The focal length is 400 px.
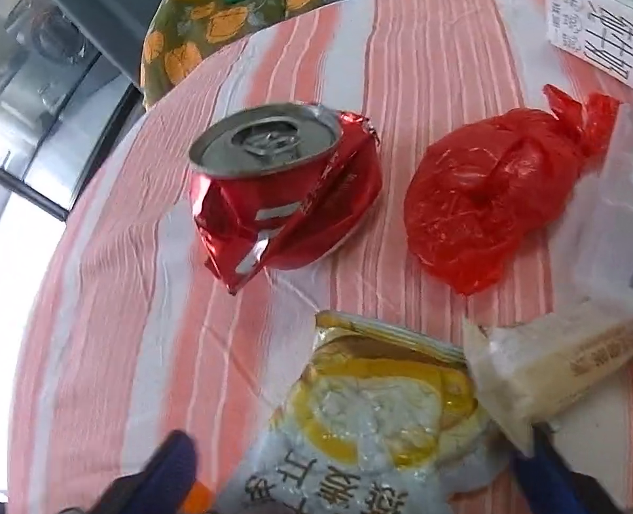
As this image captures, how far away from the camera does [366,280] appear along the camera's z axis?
156 millimetres

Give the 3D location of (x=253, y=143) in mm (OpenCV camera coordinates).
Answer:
(-21, -39, 132)

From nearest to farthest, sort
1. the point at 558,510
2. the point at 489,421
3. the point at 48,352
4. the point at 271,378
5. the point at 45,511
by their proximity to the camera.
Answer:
the point at 558,510
the point at 489,421
the point at 271,378
the point at 45,511
the point at 48,352

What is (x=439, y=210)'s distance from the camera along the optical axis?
0.123 m

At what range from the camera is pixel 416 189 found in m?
0.128

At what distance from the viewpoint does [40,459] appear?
201mm

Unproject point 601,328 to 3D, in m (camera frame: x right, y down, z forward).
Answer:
(0.075, 0.016, 0.085)

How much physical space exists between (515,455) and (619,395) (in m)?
0.045

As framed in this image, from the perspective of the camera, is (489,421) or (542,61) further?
(542,61)

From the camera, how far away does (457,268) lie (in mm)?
120

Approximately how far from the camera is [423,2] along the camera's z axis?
235 mm

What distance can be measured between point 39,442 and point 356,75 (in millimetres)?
312

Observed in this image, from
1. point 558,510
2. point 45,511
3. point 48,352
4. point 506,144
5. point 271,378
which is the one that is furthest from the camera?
point 48,352

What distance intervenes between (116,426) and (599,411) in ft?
0.717

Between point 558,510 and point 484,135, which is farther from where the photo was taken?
point 484,135

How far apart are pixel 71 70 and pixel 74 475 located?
241.9 centimetres

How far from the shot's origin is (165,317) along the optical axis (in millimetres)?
196

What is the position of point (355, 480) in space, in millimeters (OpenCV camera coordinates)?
(8, 49, 78)

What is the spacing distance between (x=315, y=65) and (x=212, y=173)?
0.156 m

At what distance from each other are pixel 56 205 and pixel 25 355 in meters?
1.268

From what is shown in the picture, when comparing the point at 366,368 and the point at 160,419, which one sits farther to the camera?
the point at 160,419

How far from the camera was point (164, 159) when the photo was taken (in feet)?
0.866

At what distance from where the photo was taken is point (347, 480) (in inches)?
3.09
